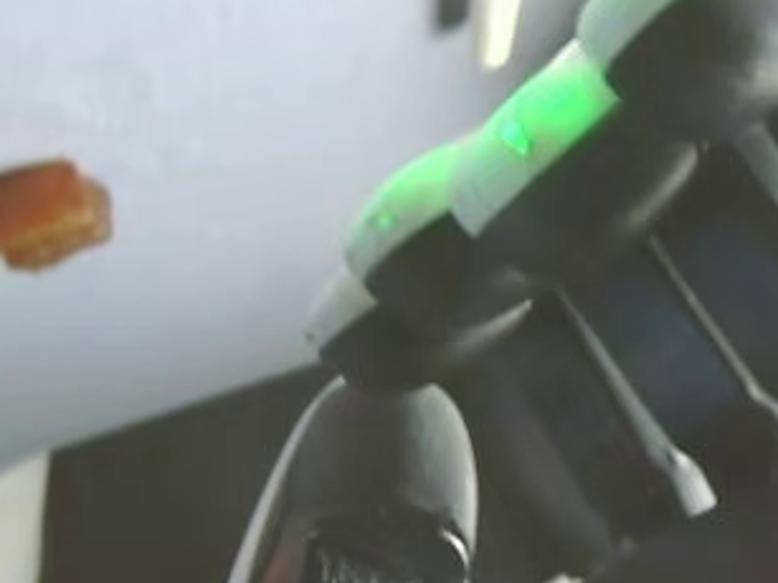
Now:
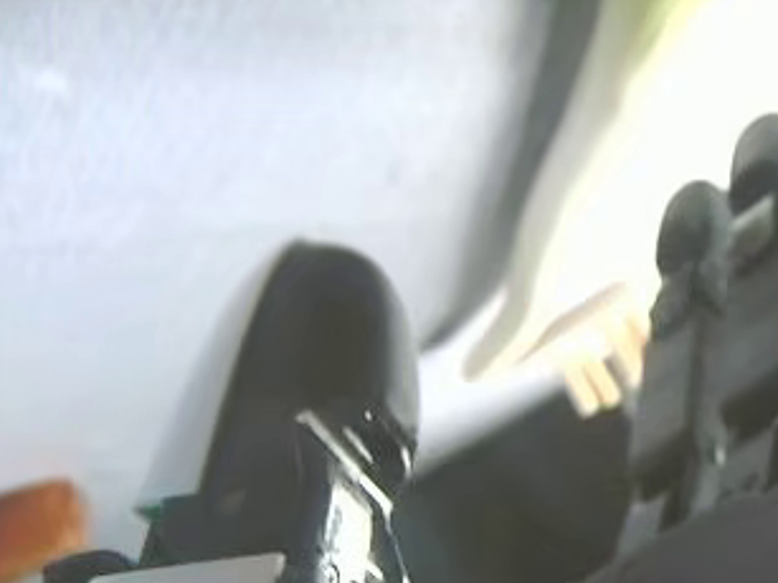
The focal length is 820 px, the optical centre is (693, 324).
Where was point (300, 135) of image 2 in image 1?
out of view
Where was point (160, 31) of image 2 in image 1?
out of view
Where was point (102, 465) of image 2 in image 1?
[106, 149]
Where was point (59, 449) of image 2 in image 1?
[28, 108]
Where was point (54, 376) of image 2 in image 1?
out of view
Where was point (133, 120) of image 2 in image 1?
out of view
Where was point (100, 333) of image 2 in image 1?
out of view
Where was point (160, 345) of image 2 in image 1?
out of view
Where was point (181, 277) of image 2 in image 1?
out of view
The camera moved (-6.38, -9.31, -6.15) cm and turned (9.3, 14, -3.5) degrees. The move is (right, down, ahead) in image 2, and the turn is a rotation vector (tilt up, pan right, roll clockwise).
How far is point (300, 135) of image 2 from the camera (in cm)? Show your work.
Match in image 1: out of view, so can't triangulate
Depth ≈ 17.3 cm
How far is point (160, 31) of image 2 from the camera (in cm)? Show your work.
Match in image 1: out of view, so can't triangulate
Depth ≈ 12.7 cm
